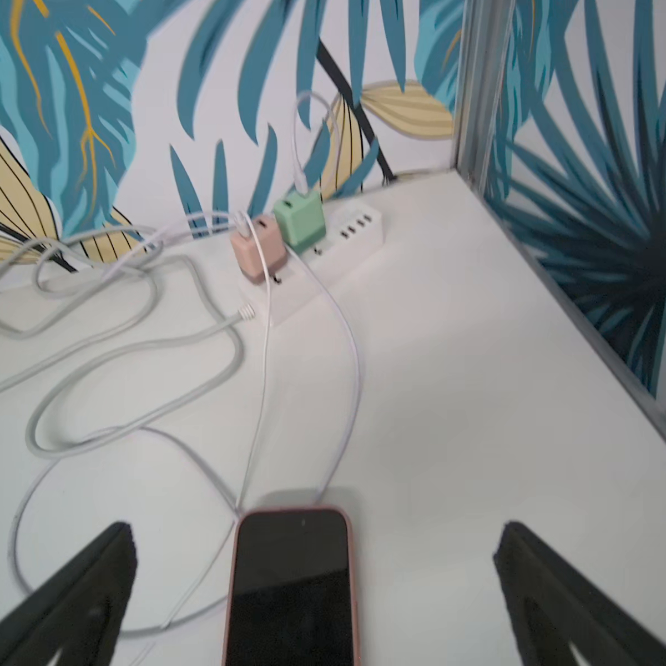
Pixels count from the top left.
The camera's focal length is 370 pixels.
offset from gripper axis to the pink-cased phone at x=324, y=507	Right 5 mm / down 119 mm
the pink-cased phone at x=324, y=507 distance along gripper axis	108 mm
